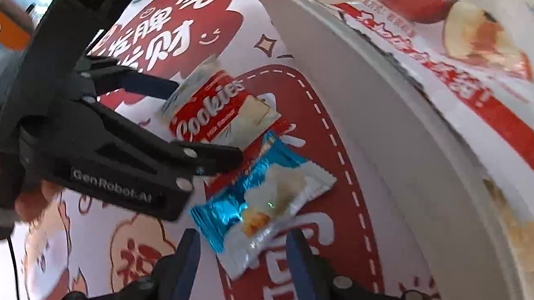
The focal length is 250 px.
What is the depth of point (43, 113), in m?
0.075
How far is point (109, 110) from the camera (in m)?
0.114
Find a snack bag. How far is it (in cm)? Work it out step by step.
Location: (247, 214)
Endpoints: (210, 246), (302, 157)
Apparent size = sqrt((302 - 210)**2 + (246 - 157)**2) = 128 px
True size ~ 7.6 cm
Distance = focal length * true size / apparent size = 250 * 7.6 / 128 = 14.8 cm
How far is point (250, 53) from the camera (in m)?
0.207
